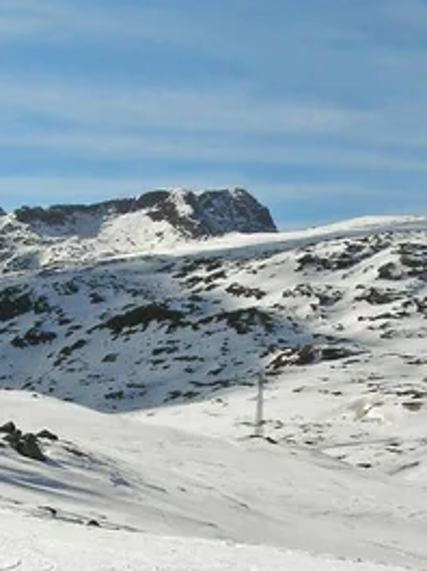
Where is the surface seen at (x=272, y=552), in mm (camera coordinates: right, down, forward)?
(1478, 6704, 23366)

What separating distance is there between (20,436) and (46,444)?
151 cm

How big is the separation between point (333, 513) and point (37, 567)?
794 inches

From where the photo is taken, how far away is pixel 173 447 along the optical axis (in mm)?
43096

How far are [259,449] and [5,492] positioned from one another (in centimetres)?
1930

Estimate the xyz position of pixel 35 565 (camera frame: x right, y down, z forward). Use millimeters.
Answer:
(-3303, 5176, 17317)

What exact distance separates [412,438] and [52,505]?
163 ft

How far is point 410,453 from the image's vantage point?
221 ft

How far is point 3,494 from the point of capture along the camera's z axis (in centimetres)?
2766

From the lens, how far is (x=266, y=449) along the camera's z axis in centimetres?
4582

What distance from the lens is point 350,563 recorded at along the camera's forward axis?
23257 mm

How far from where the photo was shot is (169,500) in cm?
3285

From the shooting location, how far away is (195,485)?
36.0 metres

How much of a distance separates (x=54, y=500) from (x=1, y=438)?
779cm

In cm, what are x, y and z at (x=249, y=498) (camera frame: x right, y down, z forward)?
(133, 809, 3558)

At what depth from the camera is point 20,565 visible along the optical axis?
17252mm

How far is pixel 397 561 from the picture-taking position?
29.7 metres
